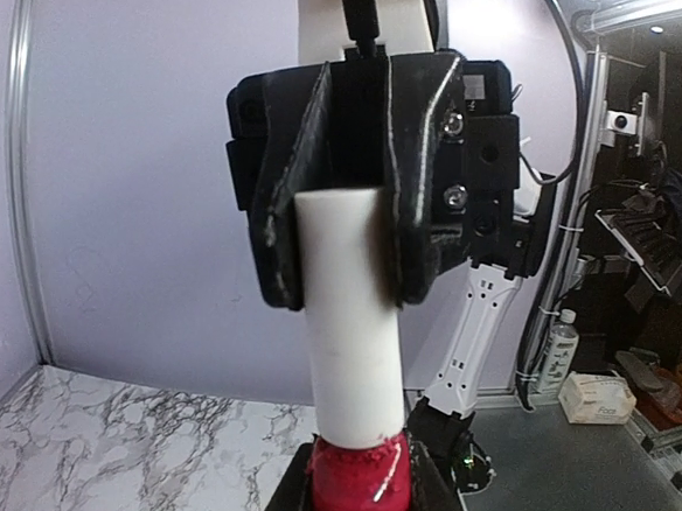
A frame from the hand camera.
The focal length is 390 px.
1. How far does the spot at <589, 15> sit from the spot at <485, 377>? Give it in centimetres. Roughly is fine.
71 cm.
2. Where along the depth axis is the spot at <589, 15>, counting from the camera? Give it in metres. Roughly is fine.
0.48 m.
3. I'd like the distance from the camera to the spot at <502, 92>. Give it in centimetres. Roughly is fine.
12 cm.
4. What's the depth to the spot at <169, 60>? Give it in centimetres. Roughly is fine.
53 cm.
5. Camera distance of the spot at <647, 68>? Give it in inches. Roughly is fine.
19 in.
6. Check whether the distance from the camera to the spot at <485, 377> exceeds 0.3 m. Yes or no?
Yes.
